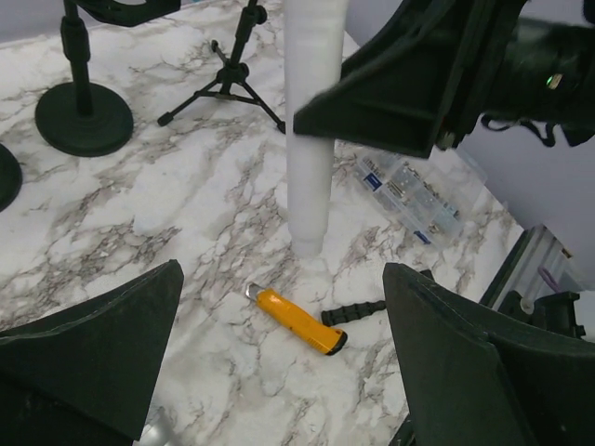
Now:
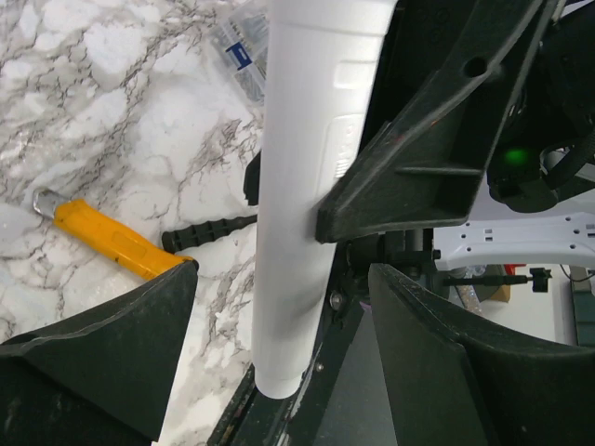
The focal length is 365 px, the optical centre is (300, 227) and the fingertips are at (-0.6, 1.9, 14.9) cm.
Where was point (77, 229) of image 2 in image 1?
[268, 307]
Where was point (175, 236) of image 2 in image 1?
[330, 314]
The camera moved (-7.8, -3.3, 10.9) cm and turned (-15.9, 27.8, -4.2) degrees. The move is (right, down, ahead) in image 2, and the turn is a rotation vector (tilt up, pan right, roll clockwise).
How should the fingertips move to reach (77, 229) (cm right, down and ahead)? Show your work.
Same point in image 1: (268, 307)
Lens distortion: small
Corrected for the turn = (268, 307) rotated by (15.9, -27.8, 4.2) degrees = (64, 197)
Shift in y = 197 - 229 = -32 px
Pixels from centre = 197 - 227 = -30 px
Depth = (focal length × move down - pixels from centre × move ahead) / shift = (365 × (-3.3) - (-30) × 10.9) / (-32) = (-1204.5 - (-327)) / (-32) = -877.5 / (-32) = 27.4 cm
Right of the camera = (x - centre x) × depth / focal length = (77 - 300) × 27.4 / 365 = -16.7 cm
Down from the camera = (y - centre y) × depth / focal length = (229 - 227) × 27.4 / 365 = 0.2 cm
Offset = (right, down, depth) - fingertips = (-16.7, 0.2, 27.4) - (-0.6, 1.9, 14.9) = (-16.1, -1.7, 12.5) cm
Would closing now pinch that exact spot? no
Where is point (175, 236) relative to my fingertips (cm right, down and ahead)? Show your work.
Same point in image 1: (330, 314)
Lens distortion: small
Corrected for the turn = (330, 314) rotated by (15.9, -27.8, 4.2) degrees = (142, 207)
Shift in x = 142 - 175 = -33 px
Pixels from centre = 142 - 300 = -158 px
Depth = (focal length × move right - pixels from centre × move ahead) / shift = (365 × (-7.8) - (-158) × 10.9) / (-33) = (-2847 - (-1722.2)) / (-33) = -1124.8 / (-33) = 34.1 cm
Right of the camera = (x - centre x) × depth / focal length = (175 - 300) × 34.1 / 365 = -11.7 cm
Down from the camera = (y - centre y) × depth / focal length = (236 - 227) × 34.1 / 365 = 0.8 cm
Offset = (right, down, depth) - fingertips = (-11.7, 0.8, 34.1) - (-0.6, 1.9, 14.9) = (-11.1, -1.1, 19.2) cm
Would closing now pinch that exact spot? no
